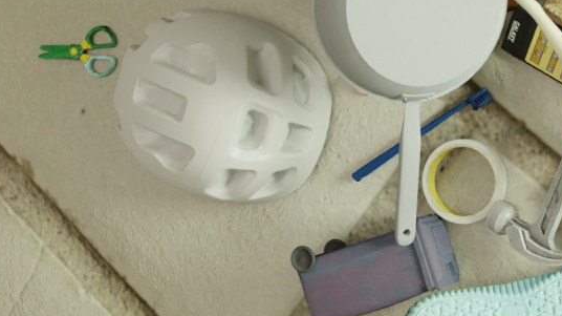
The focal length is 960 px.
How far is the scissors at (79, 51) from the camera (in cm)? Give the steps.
Edge pixels: (40, 46), (114, 71)
Physical span parallel to the image plane ≈ 10.4 cm
Span in the image = √((114 - 40)² + (71 - 46)²) = 78 px
Distance = focal length · physical span / span in the image = 960 · 10.4 / 78 = 128.0 cm
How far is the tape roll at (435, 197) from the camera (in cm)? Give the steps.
Edge pixels: (421, 181), (507, 181)
Physical span parallel to the image plane ≈ 9.6 cm
Span in the image = 507 - 421 = 86 px
Distance = focal length · physical span / span in the image = 960 · 9.6 / 86 = 107.2 cm
